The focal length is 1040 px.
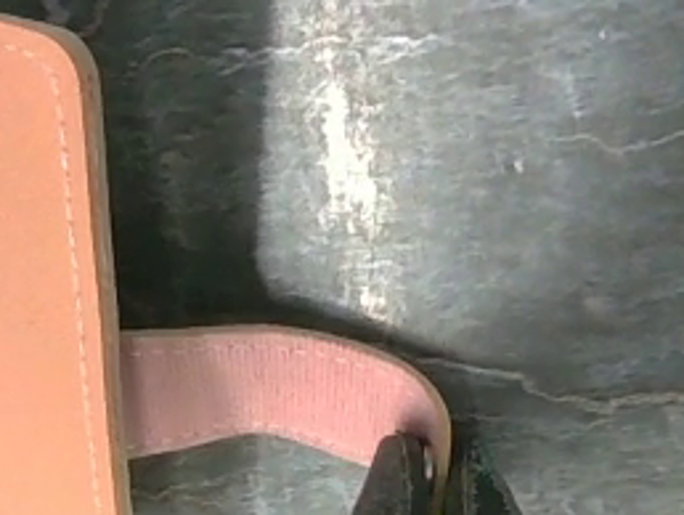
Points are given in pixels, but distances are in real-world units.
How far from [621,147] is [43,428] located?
8.3 cm

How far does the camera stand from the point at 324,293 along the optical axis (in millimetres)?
147

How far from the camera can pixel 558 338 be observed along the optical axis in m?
0.14

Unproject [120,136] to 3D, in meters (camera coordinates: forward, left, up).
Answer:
(0.148, 0.030, 0.016)

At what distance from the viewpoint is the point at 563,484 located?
0.15 meters

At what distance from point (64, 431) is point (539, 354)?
0.209 feet

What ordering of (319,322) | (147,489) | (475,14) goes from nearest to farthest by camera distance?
(475,14) → (319,322) → (147,489)

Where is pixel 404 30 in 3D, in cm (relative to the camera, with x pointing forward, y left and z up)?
(13.0, -0.8, 2.8)

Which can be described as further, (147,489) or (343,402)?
(147,489)

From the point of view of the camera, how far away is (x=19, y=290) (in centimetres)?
13.4

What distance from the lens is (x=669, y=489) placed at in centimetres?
14.2

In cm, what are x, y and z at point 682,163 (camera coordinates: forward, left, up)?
(12.5, -4.2, 1.2)

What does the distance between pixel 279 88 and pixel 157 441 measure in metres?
0.06

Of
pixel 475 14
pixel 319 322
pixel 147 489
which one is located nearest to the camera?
pixel 475 14

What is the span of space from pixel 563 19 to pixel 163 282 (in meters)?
0.07

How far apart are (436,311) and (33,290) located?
5.2 cm

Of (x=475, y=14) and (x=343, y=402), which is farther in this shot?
(x=343, y=402)

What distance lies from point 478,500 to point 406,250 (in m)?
0.04

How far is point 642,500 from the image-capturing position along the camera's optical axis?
0.471 feet

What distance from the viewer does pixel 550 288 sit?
0.14 meters

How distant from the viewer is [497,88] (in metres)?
0.13

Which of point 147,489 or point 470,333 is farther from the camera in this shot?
point 147,489

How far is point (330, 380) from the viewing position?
0.15 m
